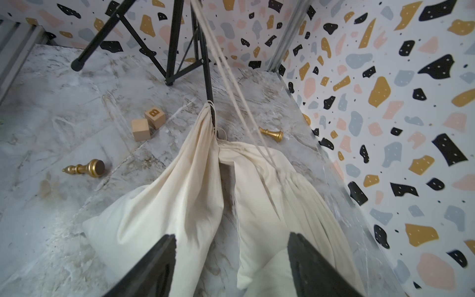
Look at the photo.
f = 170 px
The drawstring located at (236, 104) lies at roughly 48.1cm from the camera.
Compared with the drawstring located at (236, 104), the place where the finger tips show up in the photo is lower.
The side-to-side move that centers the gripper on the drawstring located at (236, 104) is 0.5cm right.
